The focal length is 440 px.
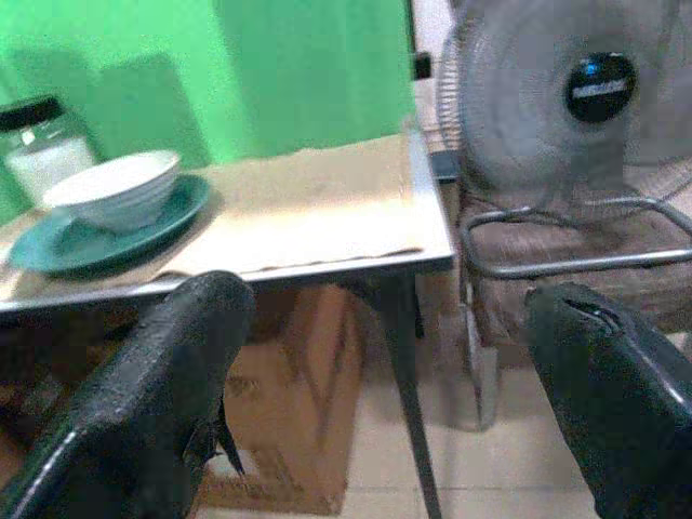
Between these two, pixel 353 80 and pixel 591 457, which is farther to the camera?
pixel 353 80

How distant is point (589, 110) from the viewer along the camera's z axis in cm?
67.1

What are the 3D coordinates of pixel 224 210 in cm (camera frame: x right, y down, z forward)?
(-14.5, -5.9, 51.0)

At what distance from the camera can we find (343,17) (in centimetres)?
53.9

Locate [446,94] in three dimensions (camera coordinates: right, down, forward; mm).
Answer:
(167, -289, 759)

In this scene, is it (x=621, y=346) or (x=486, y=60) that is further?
(x=486, y=60)

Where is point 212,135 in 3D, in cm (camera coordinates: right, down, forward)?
(-20.0, -18.4, 64.2)

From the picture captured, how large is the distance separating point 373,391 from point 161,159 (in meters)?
0.72

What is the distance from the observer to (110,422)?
55 millimetres

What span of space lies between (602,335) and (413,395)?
0.51 meters

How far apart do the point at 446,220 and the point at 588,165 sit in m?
0.51

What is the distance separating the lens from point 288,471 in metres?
0.80

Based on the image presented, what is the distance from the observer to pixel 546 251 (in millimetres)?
760

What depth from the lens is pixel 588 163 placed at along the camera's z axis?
766 mm

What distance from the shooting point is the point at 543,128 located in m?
0.70

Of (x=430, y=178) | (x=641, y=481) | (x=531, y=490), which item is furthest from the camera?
(x=531, y=490)

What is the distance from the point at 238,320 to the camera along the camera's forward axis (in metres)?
0.09

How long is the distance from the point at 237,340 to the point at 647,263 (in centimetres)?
79.3

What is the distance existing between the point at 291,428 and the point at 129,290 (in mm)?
397

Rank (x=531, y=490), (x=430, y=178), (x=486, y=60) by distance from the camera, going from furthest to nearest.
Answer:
(x=531, y=490)
(x=486, y=60)
(x=430, y=178)

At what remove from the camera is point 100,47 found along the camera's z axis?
0.58 meters

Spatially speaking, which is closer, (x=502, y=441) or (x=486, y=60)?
(x=486, y=60)

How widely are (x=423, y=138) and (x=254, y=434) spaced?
21.22 inches
